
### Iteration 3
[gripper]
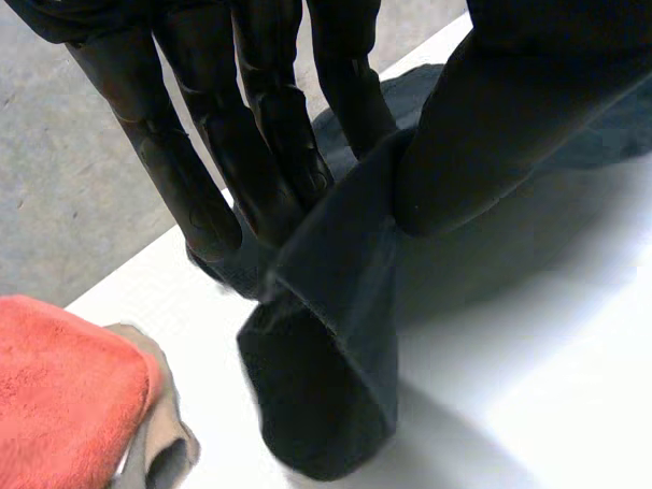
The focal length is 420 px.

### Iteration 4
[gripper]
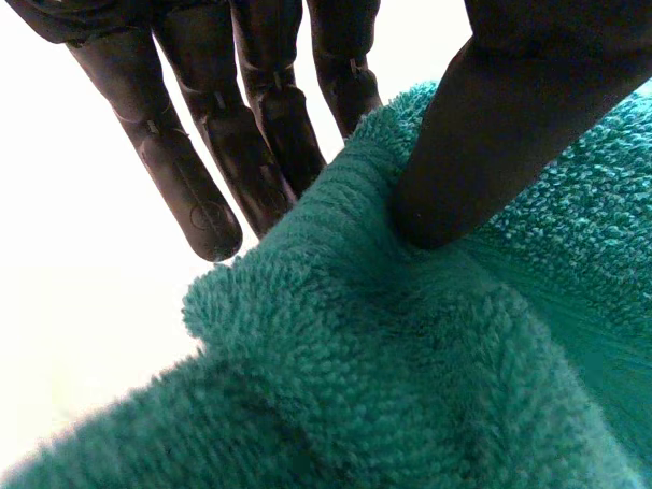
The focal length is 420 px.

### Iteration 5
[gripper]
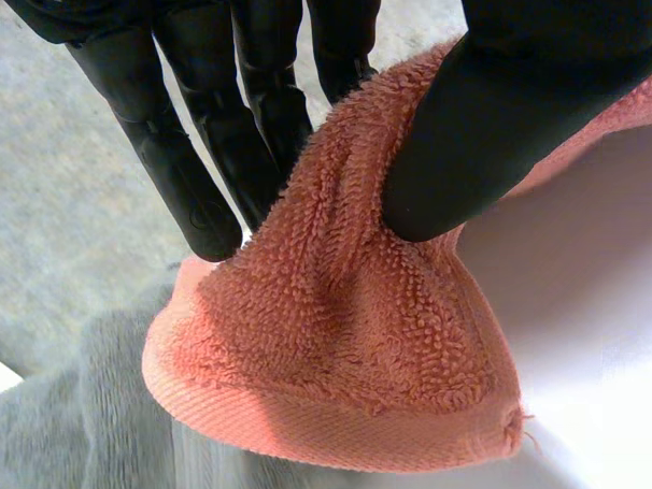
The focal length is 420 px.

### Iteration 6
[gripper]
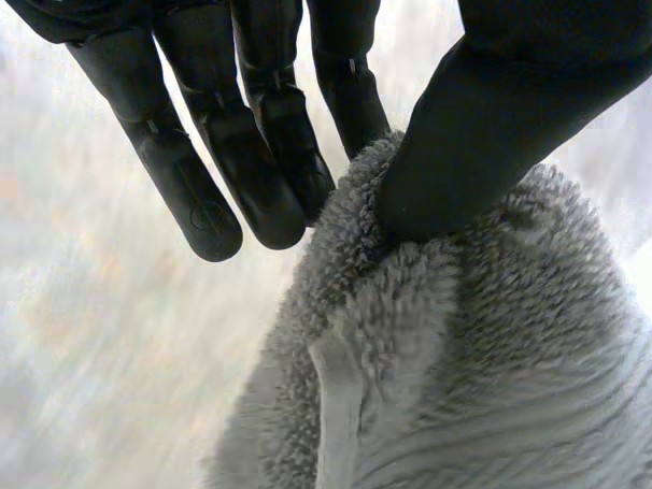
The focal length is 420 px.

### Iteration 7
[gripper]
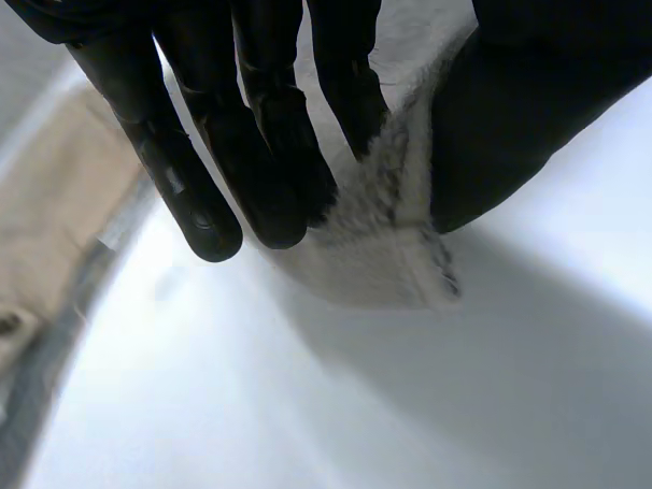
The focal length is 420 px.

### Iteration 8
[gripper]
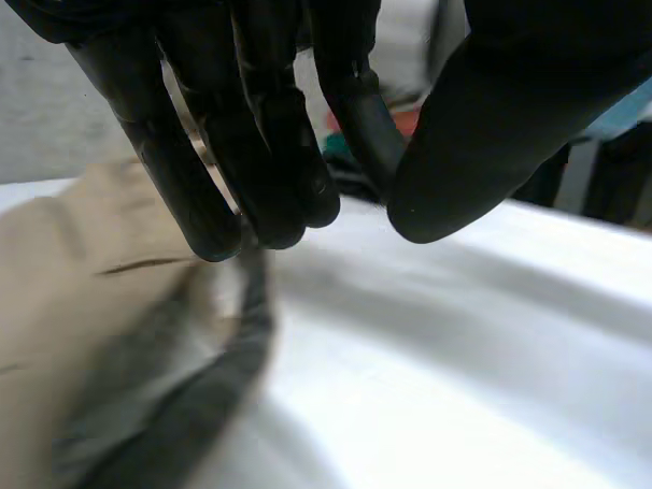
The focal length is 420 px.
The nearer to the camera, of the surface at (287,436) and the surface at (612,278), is the surface at (287,436).
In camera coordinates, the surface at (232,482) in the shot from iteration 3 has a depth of 9.5 in.
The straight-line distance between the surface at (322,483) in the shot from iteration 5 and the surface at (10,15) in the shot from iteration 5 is 24.4 in.
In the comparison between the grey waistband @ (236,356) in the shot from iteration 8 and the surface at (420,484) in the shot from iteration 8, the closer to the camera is the surface at (420,484) in the shot from iteration 8.
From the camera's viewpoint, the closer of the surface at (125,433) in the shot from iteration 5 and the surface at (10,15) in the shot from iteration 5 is the surface at (125,433) in the shot from iteration 5.
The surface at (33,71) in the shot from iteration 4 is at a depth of 24.7 in.
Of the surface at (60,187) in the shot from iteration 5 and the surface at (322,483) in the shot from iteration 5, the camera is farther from the surface at (60,187) in the shot from iteration 5.
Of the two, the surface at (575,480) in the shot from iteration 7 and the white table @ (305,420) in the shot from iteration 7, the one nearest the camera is the surface at (575,480) in the shot from iteration 7.
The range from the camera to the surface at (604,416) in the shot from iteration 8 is 8.9 in.
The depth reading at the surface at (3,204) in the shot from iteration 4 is 21.5 in.
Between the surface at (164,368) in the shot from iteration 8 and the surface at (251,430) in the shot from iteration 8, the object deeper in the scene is the surface at (164,368) in the shot from iteration 8.
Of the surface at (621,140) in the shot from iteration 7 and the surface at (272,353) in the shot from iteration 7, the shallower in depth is the surface at (621,140) in the shot from iteration 7.
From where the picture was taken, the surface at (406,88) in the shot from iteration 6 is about 26.2 in away.
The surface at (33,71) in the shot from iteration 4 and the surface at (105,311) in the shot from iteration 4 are 14.8 in apart.
